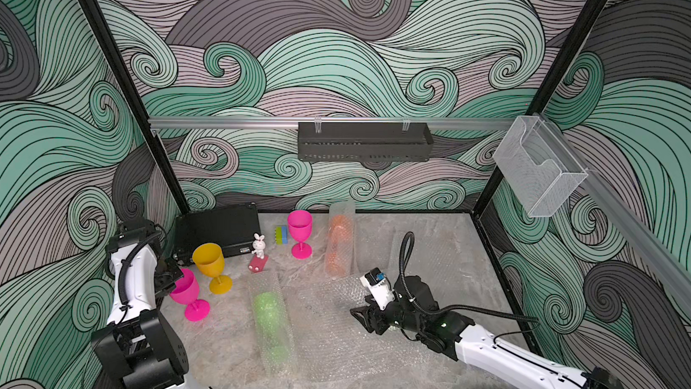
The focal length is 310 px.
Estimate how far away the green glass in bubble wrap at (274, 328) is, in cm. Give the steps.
Edges: (264, 277), (285, 378)
Real span: about 28.6 cm
Span in pixels = sqrt((285 - 264)^2 + (378 - 277)^2) = 103 px
Depth = focal length * real span / span in pixels = 310 * 28.6 / 103 = 86.1 cm
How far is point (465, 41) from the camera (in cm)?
81.5
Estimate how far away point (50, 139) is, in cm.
64.5
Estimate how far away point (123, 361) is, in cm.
43.6
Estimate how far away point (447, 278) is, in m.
1.021
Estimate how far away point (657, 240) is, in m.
0.609
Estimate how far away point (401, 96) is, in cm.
92.4
